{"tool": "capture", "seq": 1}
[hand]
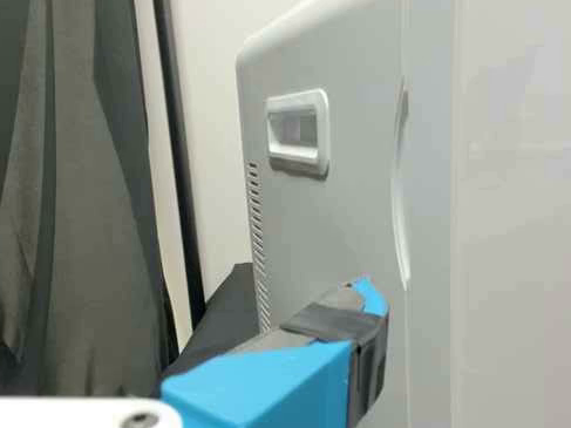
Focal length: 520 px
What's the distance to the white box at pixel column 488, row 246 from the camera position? 21.4 centimetres
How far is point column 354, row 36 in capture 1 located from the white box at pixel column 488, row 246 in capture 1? 13.0 centimetres
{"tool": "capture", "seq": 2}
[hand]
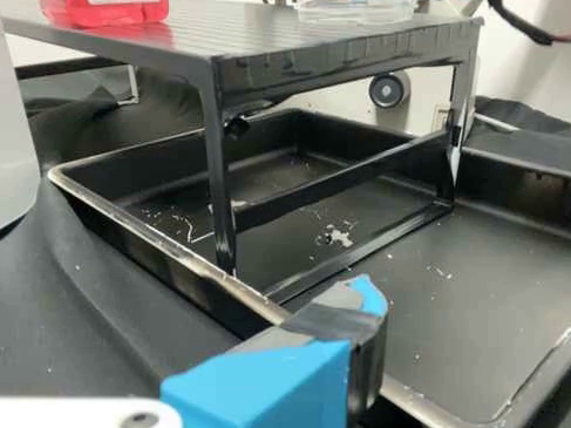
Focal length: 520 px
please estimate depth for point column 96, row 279 30.3 centimetres
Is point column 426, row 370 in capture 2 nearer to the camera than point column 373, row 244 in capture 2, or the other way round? point column 426, row 370 in capture 2
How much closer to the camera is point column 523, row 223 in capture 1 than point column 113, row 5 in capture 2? 13.9 centimetres
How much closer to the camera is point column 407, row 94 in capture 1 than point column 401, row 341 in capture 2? 5.4 centimetres
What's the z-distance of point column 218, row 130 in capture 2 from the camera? 24.8 centimetres
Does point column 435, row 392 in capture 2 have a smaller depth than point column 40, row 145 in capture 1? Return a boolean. true
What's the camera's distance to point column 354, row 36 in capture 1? 27.4 centimetres
